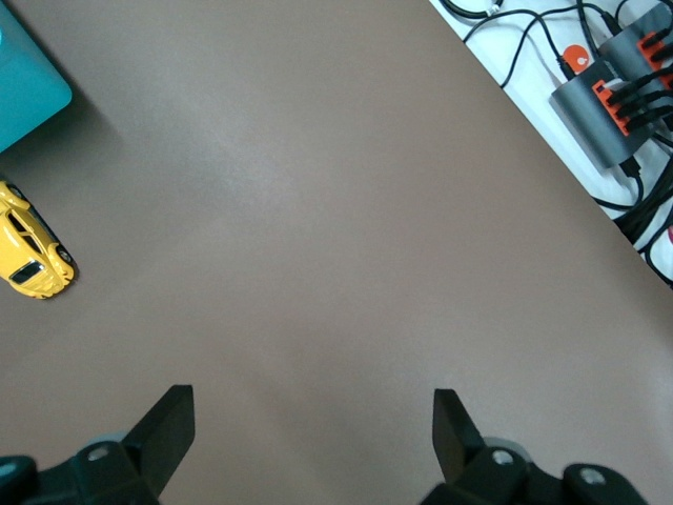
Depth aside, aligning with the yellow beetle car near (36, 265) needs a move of 244 mm to the left and 40 mm up.
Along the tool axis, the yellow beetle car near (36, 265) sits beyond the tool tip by 177 mm.
